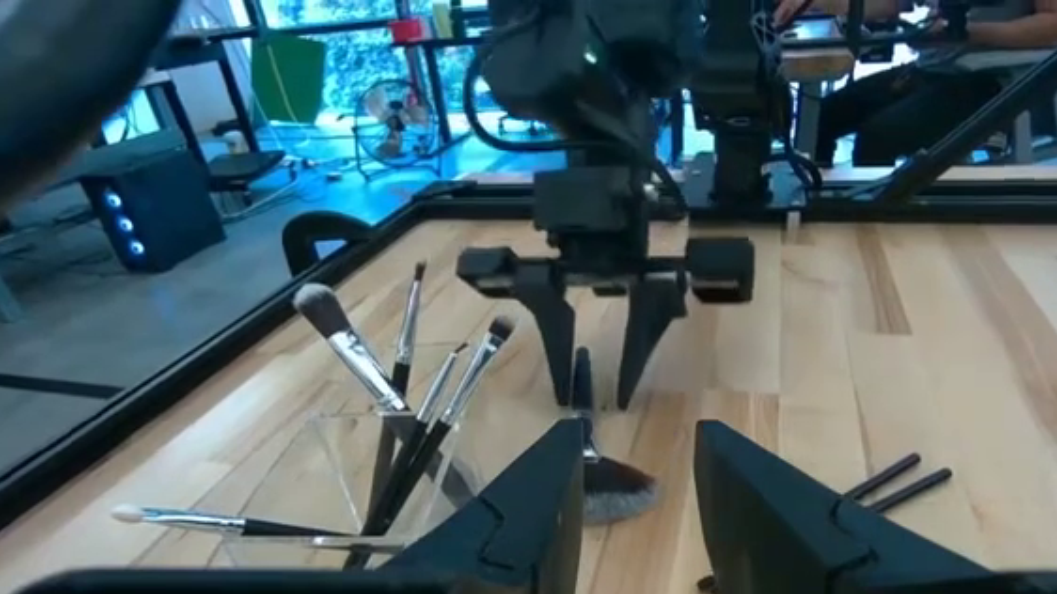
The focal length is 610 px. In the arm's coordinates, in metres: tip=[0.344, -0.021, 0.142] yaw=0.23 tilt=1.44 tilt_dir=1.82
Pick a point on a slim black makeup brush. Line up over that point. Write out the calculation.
Slim black makeup brush: pixel (617, 487)
Where the gripper would land: below the image
Gap right in the image: about -0.012 m
Gap up in the image: about 0.153 m
Image right, in the arm's axes = (cos(yaw), sin(yaw)) = (cos(0.23), sin(0.23)) = (0.974, 0.228)
Image up, in the arm's axes = (-sin(yaw), cos(yaw)) = (-0.228, 0.974)
Move = gap right * image right + gap up * image up = -0.012 * (0.974, 0.228) + 0.153 * (-0.228, 0.974) = (-0.047, 0.146) m
Target = tip + move = (0.344, -0.021) + (-0.047, 0.146) = (0.297, 0.125) m
Distance to move = sqrt((-0.047)^2 + 0.146^2) = 0.153 m
Lined up before moving (within 0.02 m)? 0.153 >= 0.02, so no
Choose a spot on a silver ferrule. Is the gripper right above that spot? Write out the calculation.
Silver ferrule: pixel (350, 348)
Where the gripper would land: below the image
Gap right in the image: about -0.128 m
Gap up in the image: about 0.163 m
Image right, in the arm's axes = (cos(yaw), sin(yaw)) = (cos(0.23), sin(0.23)) = (0.974, 0.228)
Image up, in the arm's axes = (-sin(yaw), cos(yaw)) = (-0.228, 0.974)
Move = gap right * image right + gap up * image up = -0.128 * (0.974, 0.228) + 0.163 * (-0.228, 0.974) = (-0.162, 0.130) m
Target = tip + move = (0.344, -0.021) + (-0.162, 0.130) = (0.182, 0.109) m
Distance to move = sqrt((-0.162)^2 + 0.130^2) = 0.208 m
Lined up (within 0.02 m)? 0.208 >= 0.02, so no
